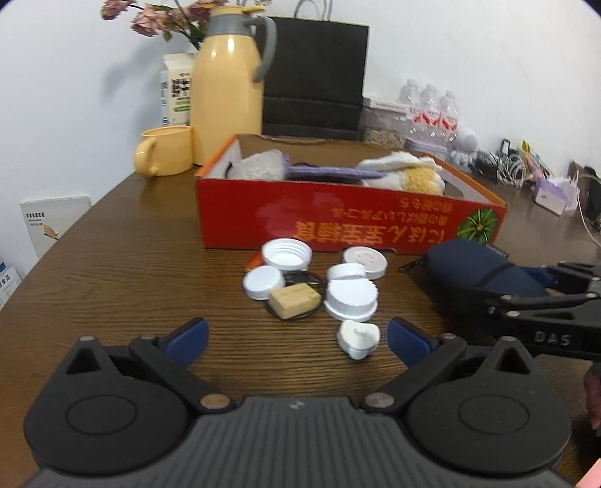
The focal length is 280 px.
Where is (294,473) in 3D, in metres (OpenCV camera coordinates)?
(-0.001, 0.039, 0.038)

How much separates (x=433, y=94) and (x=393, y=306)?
0.702 meters

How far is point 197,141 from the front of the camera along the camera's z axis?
46.0 cm

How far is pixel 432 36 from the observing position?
0.546m

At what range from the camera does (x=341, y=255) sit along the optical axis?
0.870 feet

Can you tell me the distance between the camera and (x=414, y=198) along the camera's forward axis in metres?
0.237

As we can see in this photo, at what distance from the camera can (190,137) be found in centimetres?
44.5

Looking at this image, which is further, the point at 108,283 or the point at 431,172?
the point at 431,172

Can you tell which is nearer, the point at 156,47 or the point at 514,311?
the point at 514,311

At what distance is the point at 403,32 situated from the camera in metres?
0.547

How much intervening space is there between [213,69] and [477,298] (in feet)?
1.598

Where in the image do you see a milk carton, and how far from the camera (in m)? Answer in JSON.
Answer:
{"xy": [177, 94], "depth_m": 0.467}

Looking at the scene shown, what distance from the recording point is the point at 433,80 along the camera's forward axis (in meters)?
0.623

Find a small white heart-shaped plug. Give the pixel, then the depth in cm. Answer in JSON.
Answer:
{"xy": [357, 338], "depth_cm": 17.1}

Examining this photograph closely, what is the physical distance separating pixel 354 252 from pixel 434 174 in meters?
0.143

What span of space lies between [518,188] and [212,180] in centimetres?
90.2

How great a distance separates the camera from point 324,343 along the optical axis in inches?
7.07

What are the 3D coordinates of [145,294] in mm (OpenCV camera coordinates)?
(-124, 35, 202)

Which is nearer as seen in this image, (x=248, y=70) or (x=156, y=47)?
(x=248, y=70)

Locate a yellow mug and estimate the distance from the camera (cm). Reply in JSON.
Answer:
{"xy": [165, 154], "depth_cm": 41.8}

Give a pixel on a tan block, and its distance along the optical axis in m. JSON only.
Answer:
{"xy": [295, 300], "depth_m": 0.191}
